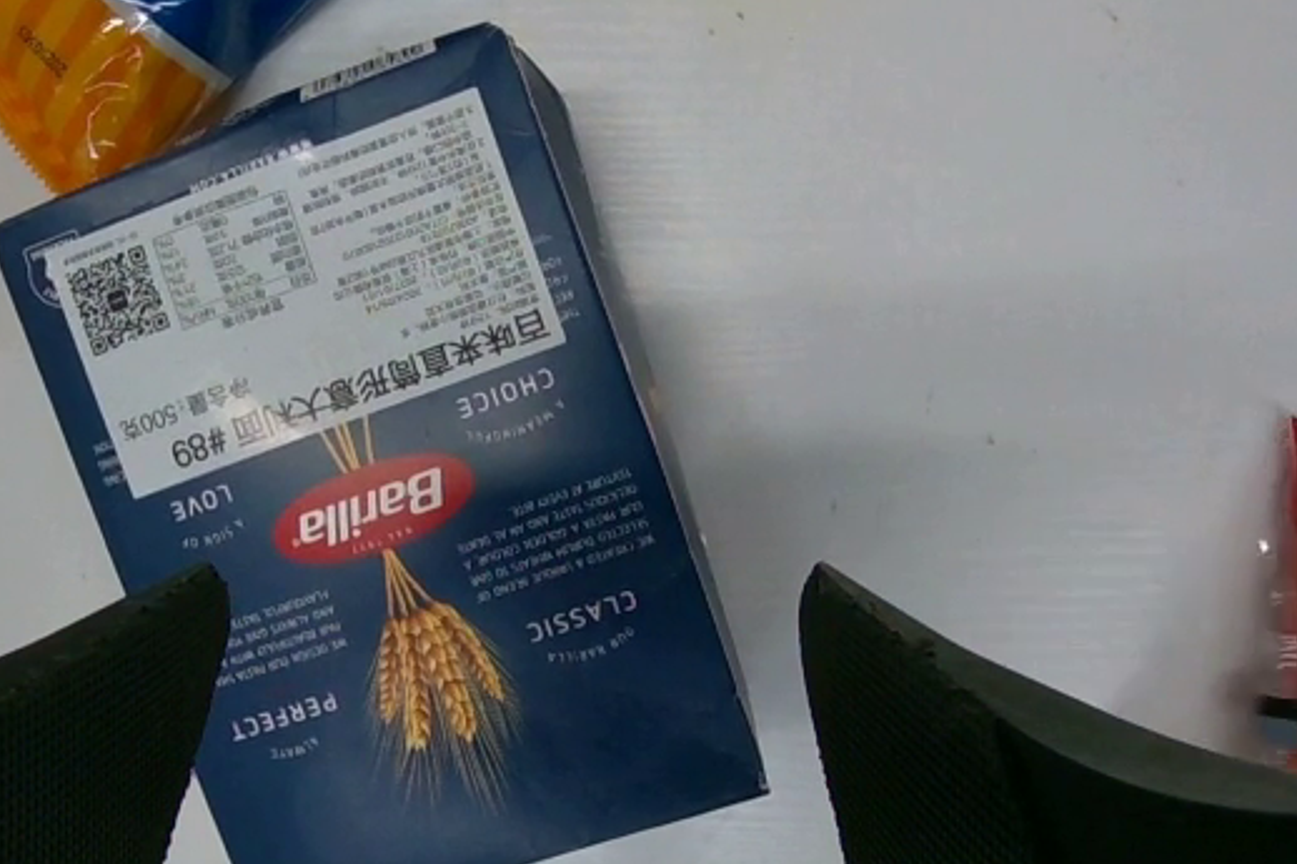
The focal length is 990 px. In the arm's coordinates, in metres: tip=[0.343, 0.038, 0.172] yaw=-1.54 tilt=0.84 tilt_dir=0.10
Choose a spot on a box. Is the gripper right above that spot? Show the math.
Box: at (336, 369)
Going straight down, the gripper lands at: (553, 521)
Offset right in the picture: about -0.052 m
Offset up in the picture: about 0.037 m
Picture right, in the arm's axes = (cos(yaw), sin(yaw)) = (cos(-1.54), sin(-1.54)) = (0.031, -1.000)
Picture up, in the arm's axes = (-sin(yaw), cos(yaw)) = (1.000, 0.031)
Move = offset right * picture right + offset up * picture up = -0.052 * (0.031, -1.000) + 0.037 * (1.000, 0.031) = (0.035, 0.053) m
Target = tip + move = (0.343, 0.038) + (0.035, 0.053) = (0.378, 0.091) m
Length of the move = sqrt(0.035^2 + 0.053^2) = 0.064 m
Lined up (within 0.02 m)? 0.064 >= 0.02, so no
